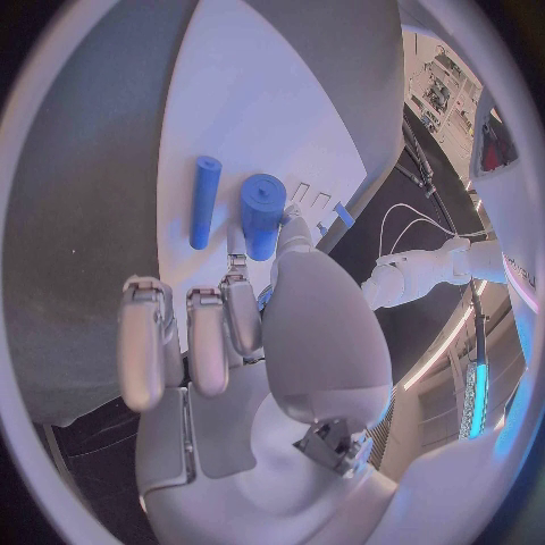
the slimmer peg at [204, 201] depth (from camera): 3.0 inches
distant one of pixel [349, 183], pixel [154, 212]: pixel [349, 183]
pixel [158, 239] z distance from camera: 3.4 inches
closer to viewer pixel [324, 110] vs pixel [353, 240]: pixel [324, 110]
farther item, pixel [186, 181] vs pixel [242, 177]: pixel [242, 177]
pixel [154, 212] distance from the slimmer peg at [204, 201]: 1.3 inches
